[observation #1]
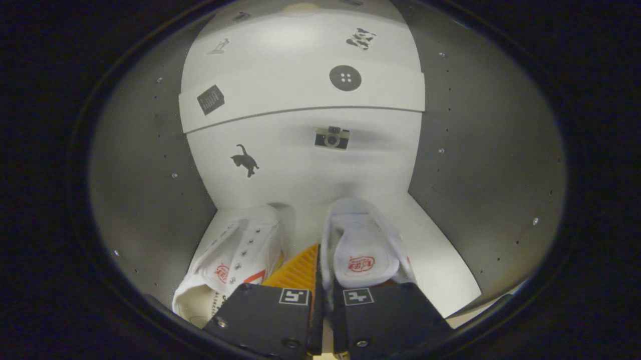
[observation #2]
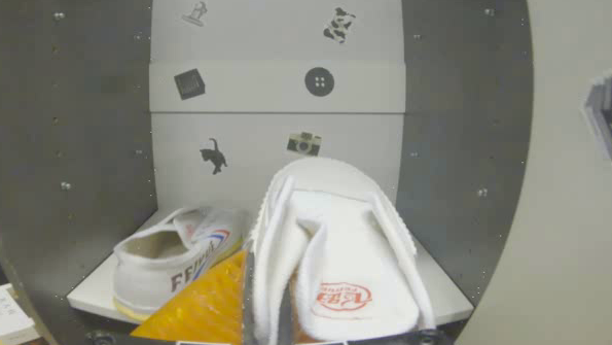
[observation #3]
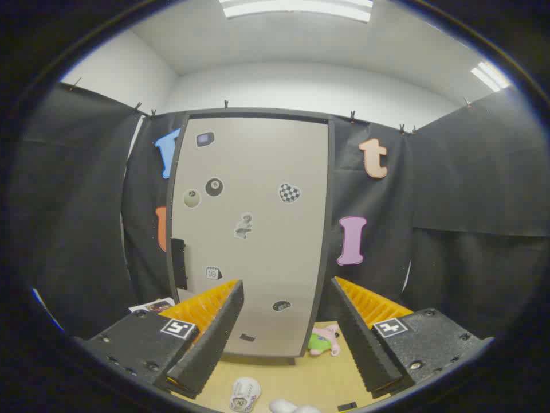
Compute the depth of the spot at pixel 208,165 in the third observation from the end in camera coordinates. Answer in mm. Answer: roughly 198 millimeters
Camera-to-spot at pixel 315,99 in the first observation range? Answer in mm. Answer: roughly 168 millimeters
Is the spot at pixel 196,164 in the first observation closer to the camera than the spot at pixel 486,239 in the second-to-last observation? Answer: yep
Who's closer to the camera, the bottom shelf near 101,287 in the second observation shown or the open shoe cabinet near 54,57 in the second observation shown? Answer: the open shoe cabinet
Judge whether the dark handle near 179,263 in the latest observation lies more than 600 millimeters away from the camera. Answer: nope
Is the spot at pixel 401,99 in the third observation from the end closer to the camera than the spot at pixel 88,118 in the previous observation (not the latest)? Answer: yep
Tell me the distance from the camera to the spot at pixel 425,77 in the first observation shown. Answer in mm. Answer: roughly 141 millimeters
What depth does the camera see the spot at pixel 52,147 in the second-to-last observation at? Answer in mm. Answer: roughly 216 millimeters
